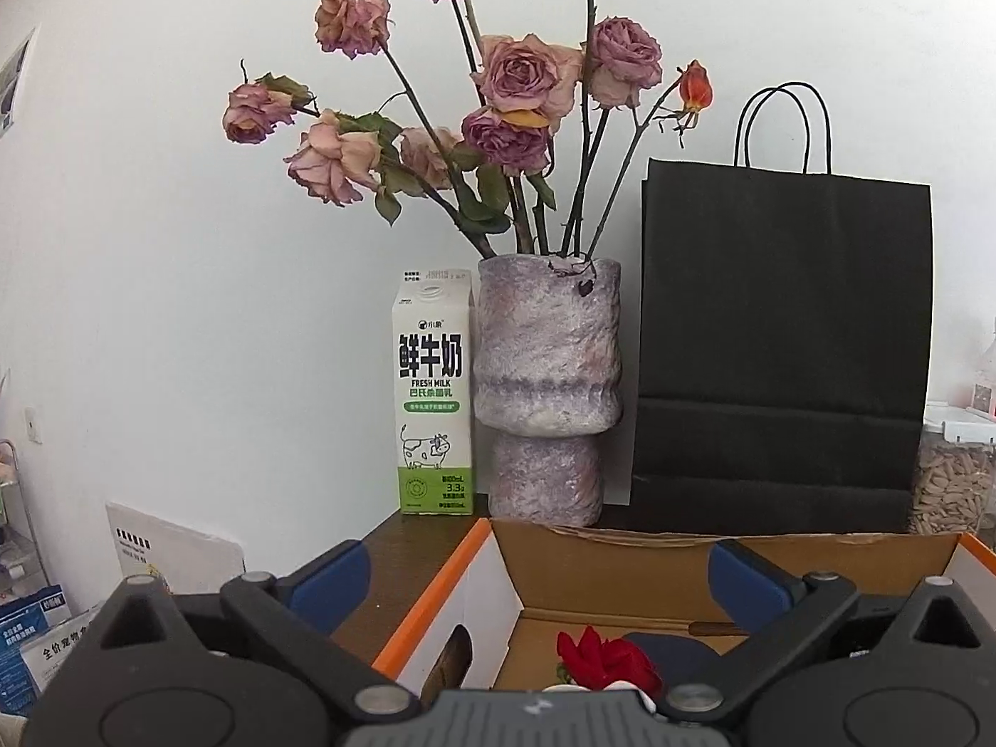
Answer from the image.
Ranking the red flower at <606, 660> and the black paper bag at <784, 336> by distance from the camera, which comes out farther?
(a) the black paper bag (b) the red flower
a
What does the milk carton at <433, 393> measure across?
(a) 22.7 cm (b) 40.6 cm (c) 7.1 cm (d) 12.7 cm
c
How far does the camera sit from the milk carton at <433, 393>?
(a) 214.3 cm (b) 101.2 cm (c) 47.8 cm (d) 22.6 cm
c
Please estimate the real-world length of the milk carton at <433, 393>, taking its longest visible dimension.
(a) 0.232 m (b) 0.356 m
a
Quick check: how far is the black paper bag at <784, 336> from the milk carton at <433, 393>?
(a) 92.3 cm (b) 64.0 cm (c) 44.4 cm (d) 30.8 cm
d
